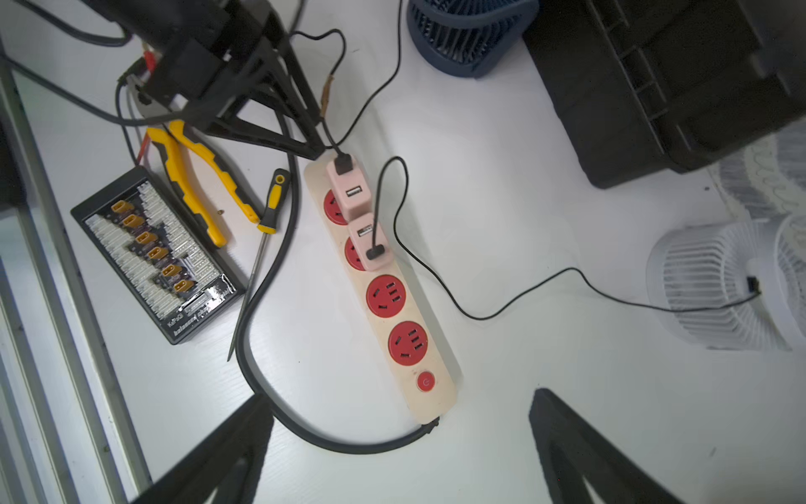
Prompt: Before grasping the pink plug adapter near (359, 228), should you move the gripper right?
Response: no

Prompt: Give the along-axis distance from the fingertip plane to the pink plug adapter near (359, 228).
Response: 16.4 cm

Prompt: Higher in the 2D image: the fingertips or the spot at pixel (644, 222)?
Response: the spot at pixel (644, 222)

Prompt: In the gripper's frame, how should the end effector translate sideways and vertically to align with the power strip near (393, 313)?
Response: 0.7 cm to the left; 8.1 cm down

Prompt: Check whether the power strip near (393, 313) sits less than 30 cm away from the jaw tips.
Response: yes

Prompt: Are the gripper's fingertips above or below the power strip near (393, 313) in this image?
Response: below

